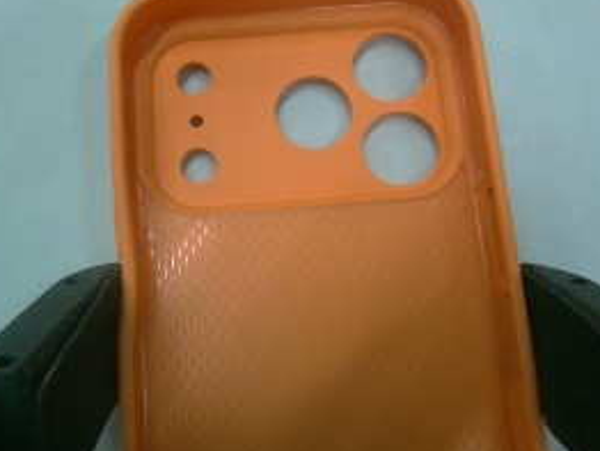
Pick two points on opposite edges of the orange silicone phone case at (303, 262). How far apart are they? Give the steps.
Actual span ≈ 6.8 cm
Edges: (124, 269), (513, 255)
Span in the image = √((513 - 124)² + (269 - 255)²) = 389 px
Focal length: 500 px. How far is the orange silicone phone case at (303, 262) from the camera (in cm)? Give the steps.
Depth = focal length · actual span / span in the image = 500 · 6.8 / 389 = 8.7 cm
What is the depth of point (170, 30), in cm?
9.8
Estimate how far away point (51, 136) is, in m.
0.113
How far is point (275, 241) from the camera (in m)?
0.093
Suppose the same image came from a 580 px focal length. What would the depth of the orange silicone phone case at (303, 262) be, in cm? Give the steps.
Depth = focal length · actual span / span in the image = 580 · 6.8 / 389 = 10.1 cm
